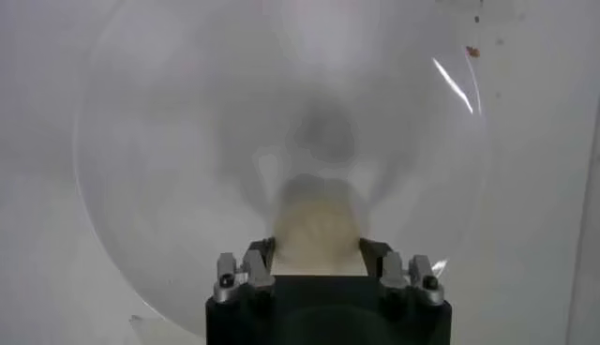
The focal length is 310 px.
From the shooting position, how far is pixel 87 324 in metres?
0.234

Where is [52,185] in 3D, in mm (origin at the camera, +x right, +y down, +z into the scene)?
(-186, 8, 225)

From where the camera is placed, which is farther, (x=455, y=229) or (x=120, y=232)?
(x=455, y=229)

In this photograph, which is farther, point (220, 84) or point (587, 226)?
point (587, 226)

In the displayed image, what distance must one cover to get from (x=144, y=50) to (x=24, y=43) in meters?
0.084

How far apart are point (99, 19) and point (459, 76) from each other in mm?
292

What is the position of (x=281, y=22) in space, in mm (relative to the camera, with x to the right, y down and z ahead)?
(-17, -120, 242)

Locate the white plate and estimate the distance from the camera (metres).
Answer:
(179, 150), 0.235 metres

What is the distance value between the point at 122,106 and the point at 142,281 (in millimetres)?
130

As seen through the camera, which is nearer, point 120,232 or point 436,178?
point 120,232

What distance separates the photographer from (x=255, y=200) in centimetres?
25.0

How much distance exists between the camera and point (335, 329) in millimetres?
123

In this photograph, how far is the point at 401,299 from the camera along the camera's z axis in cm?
14.3

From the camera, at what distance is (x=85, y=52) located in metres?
0.224

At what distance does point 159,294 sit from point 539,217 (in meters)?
0.363

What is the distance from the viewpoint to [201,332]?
0.234m

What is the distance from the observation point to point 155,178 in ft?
0.761

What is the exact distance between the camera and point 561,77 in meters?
0.304
